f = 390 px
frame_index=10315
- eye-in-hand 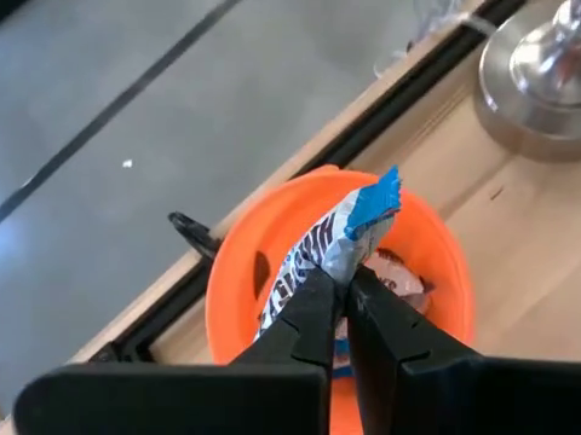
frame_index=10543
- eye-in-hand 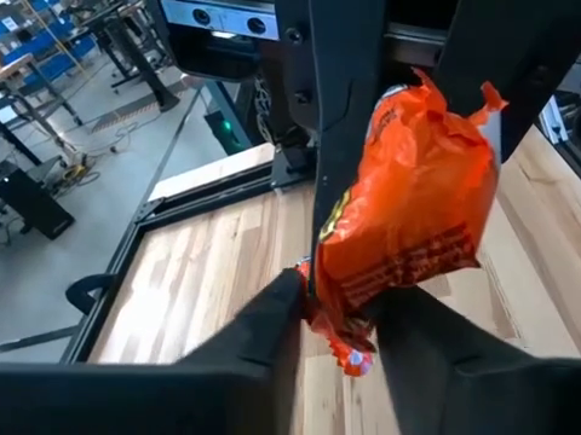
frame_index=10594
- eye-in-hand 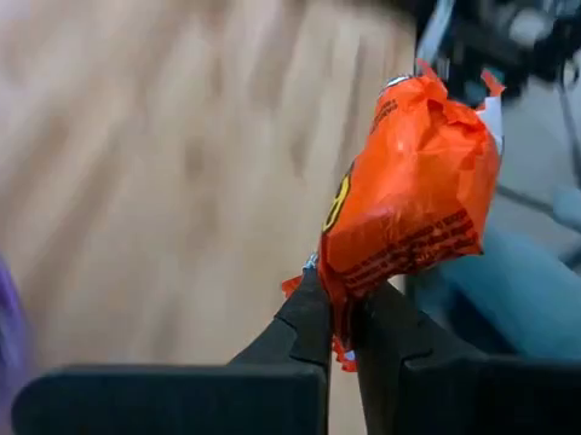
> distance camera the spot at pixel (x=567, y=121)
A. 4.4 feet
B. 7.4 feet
B. 7.4 feet
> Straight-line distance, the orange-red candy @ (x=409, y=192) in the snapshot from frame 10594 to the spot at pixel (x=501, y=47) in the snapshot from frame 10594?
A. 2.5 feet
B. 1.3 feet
A. 2.5 feet
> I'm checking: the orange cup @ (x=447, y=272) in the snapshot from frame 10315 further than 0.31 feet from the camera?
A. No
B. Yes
B. Yes
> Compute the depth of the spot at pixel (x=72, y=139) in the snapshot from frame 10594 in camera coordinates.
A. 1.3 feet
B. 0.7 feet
A. 1.3 feet
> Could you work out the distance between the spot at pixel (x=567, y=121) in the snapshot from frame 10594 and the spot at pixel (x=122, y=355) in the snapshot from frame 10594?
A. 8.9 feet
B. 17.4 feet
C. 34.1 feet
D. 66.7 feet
A. 8.9 feet
